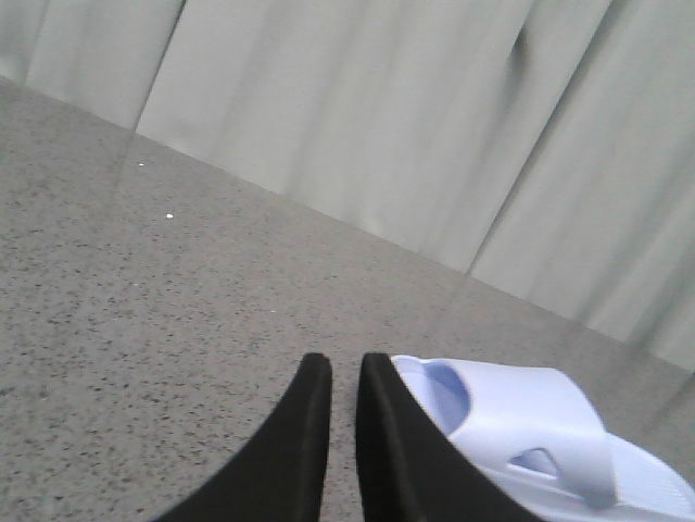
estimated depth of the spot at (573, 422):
30.0 cm.
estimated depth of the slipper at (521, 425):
28.9 cm.
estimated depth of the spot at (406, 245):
65.8 cm.
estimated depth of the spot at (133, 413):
23.5 cm.
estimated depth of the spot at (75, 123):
53.0 cm.
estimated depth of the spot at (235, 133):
59.0 cm.
